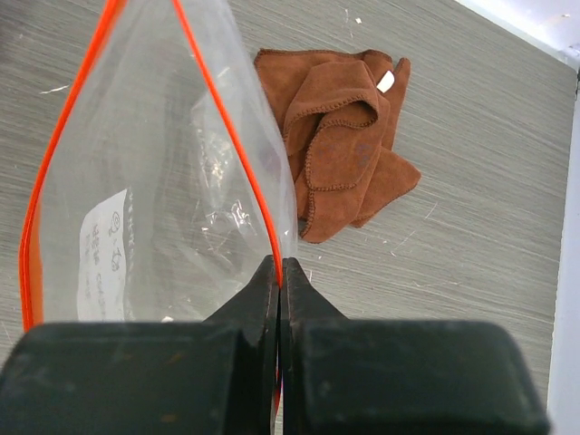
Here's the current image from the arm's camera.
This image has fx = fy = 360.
- Camera distance of the surface at (520,227)? I need it in millimetres.
- 500 mm
- What's the length of the vector from the surface at (180,114) to the surface at (85,265)? I need it in millimetres.
- 173 mm
- How long would a straight line from the surface at (401,281) to the surface at (287,53) be? I need it in millimetres.
- 298 mm
